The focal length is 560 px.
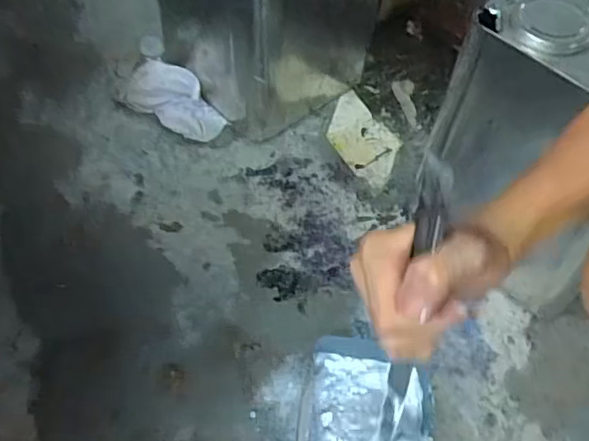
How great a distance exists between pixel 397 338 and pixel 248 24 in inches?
18.82

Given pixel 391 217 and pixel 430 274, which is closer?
pixel 430 274

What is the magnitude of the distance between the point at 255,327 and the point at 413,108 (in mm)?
425

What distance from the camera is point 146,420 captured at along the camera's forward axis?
59.2cm

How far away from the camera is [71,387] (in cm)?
60.7

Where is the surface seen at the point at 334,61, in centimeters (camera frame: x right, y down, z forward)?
(6.2, -24.4, 86.5)

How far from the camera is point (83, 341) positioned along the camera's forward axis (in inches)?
24.90

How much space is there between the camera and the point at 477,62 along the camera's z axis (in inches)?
21.35

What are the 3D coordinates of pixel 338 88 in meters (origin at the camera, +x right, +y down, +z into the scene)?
(0.067, -0.202, 0.862)

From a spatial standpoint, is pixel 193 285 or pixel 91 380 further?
pixel 193 285

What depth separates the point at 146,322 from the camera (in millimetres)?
653

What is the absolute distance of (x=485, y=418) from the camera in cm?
61.0

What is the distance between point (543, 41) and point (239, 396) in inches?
18.22

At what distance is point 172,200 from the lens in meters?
0.75

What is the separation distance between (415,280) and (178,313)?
437 mm

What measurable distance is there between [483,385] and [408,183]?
0.924 ft

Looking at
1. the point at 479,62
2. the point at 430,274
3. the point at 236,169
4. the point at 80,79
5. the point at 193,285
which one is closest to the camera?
the point at 430,274

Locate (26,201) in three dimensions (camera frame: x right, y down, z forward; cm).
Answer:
(-33.9, -2.3, 71.4)

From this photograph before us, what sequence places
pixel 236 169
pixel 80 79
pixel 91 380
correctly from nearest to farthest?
pixel 91 380
pixel 236 169
pixel 80 79

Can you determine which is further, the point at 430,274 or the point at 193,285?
the point at 193,285

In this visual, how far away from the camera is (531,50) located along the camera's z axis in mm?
502

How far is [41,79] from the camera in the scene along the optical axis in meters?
0.88

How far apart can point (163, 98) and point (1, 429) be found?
1.555 feet
